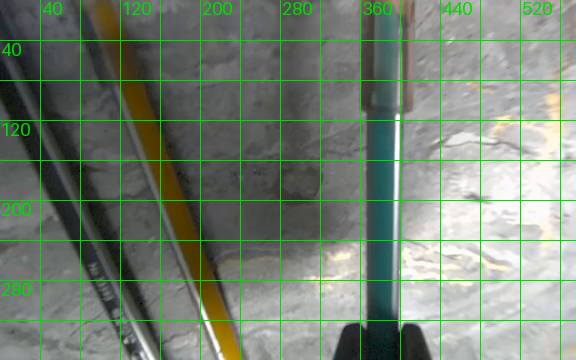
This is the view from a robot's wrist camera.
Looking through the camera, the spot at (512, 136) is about 105 millimetres away.
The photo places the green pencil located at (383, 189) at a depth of 81 millimetres.
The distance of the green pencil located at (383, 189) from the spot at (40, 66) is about 97 millimetres.
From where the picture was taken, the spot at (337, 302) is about 132 millimetres away.
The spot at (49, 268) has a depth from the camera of 143 millimetres.
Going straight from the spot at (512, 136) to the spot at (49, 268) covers 141 millimetres.
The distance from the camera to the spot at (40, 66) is 122 millimetres.
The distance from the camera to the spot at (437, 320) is 129 millimetres.
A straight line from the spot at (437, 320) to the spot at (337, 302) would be 33 millimetres long.
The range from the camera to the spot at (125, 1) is 112 millimetres.
